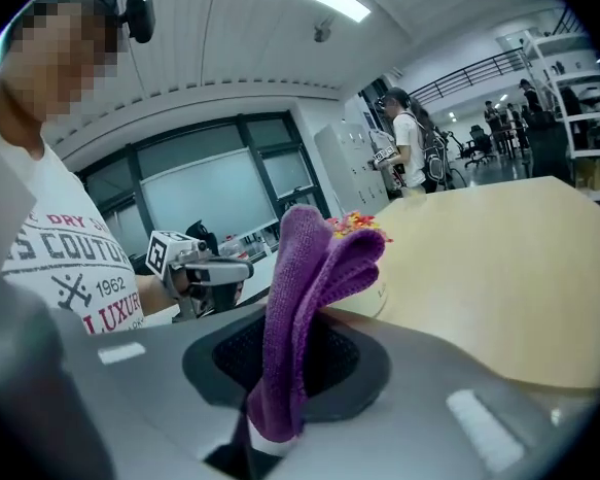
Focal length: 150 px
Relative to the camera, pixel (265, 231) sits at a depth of two hundred forty-four centimetres.
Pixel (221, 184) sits two hundred six centimetres from the camera.
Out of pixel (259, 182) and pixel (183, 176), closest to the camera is pixel (183, 176).
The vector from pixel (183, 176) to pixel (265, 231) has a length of one hundred forty-eight centimetres.
